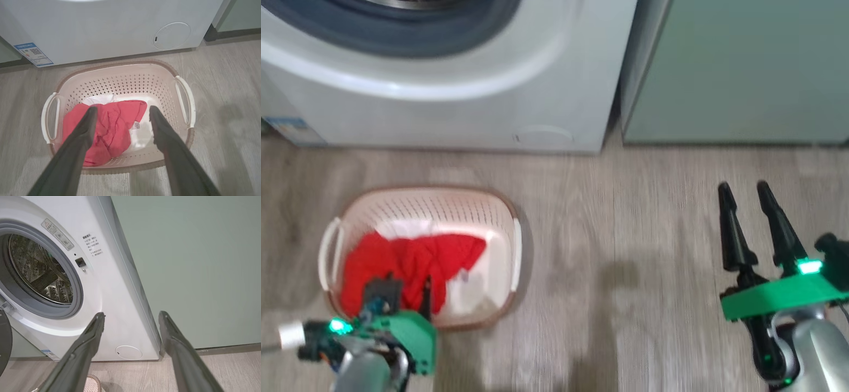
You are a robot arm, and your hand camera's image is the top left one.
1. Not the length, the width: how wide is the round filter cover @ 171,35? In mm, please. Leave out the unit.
112
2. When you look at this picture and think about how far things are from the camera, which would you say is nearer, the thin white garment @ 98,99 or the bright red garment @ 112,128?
bright red garment
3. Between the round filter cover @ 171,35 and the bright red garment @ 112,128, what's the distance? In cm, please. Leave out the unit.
32
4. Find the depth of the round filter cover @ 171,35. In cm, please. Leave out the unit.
40
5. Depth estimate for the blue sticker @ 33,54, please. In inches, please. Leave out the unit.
17
